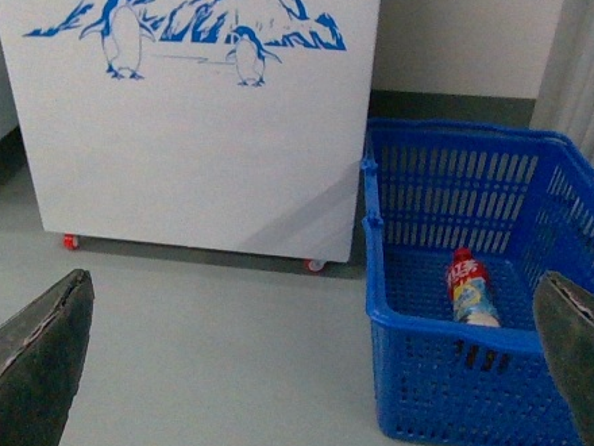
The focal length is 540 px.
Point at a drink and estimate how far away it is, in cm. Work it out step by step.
Position in the image: (470, 288)
Edges: (449, 295), (486, 286)
Apparent span = √((486 - 449)² + (295 - 286)²) = 38 px
Real span ≈ 5.4 cm
Depth = focal length · real span / apparent span = 540 · 5.4 / 38 = 76.7 cm
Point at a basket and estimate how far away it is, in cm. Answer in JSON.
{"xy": [481, 393], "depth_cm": 58.8}
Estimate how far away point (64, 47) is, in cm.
74.4
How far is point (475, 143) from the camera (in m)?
0.86
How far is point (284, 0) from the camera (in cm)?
67.2
